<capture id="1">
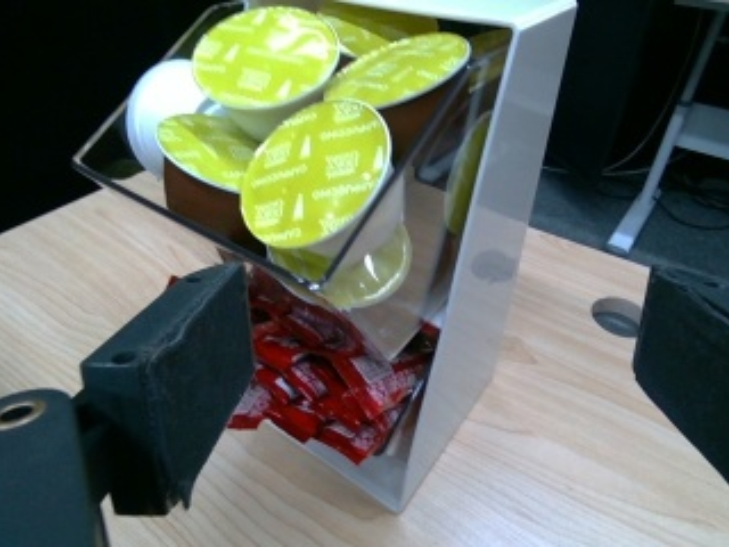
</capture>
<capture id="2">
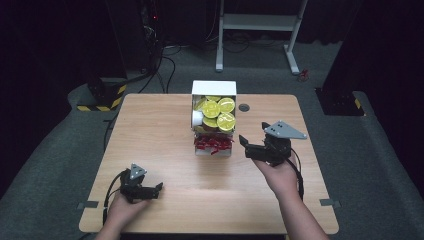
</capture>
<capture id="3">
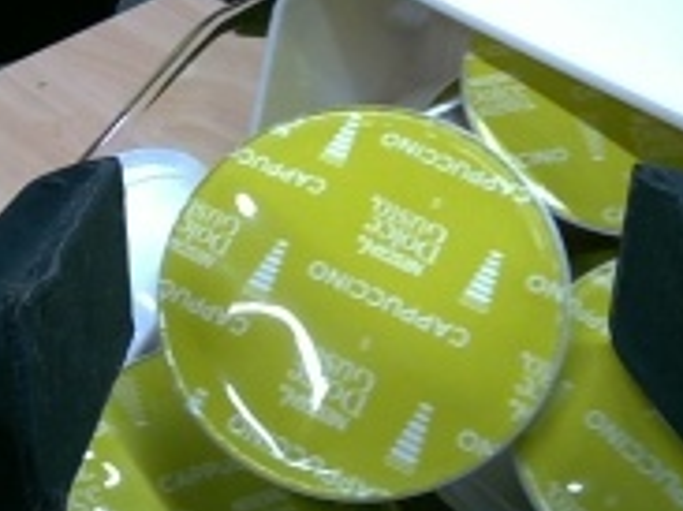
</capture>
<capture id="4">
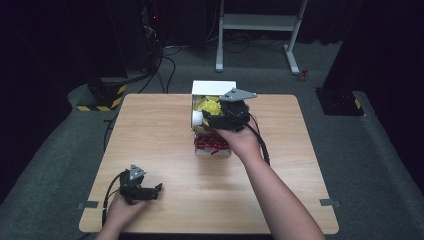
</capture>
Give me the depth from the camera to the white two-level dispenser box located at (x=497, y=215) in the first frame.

Approx. 8.9 inches

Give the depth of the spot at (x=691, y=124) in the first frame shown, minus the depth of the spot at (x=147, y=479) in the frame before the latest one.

54.2 inches

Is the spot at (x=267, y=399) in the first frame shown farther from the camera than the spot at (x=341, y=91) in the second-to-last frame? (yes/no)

Yes

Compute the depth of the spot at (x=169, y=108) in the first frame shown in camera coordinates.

Approx. 7.8 inches

